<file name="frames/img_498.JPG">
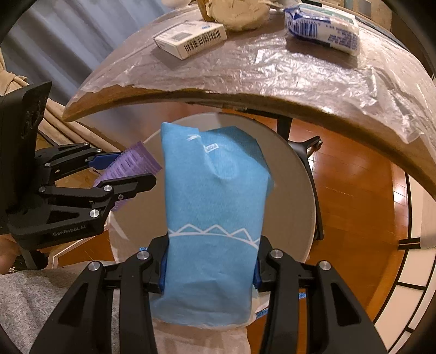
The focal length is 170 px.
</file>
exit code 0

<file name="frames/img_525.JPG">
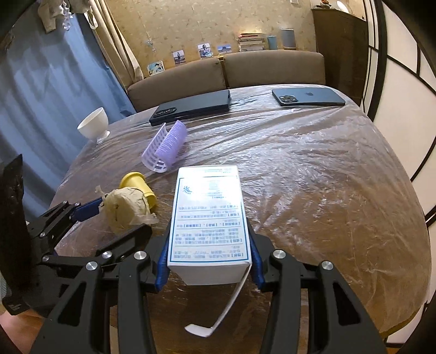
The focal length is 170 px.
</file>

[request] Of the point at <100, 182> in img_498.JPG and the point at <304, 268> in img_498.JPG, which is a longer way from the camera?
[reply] the point at <100, 182> in img_498.JPG
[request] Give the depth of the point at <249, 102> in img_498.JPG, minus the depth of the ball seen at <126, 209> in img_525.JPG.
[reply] -2.3 inches
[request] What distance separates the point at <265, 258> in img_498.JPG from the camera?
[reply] 3.1 inches
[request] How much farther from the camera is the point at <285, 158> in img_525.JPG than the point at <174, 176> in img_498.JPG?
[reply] 3.8 inches
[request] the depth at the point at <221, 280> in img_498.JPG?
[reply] 2.8 inches
